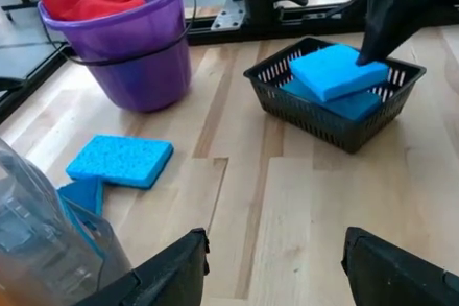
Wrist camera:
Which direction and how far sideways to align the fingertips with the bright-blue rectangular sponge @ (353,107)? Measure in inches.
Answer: right: 3.7
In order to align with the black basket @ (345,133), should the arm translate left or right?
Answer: right
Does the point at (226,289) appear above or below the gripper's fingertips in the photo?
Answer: below
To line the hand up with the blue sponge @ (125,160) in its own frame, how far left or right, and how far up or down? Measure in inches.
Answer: left: 5.5; down: 1.7
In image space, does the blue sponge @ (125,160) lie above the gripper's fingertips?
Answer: yes
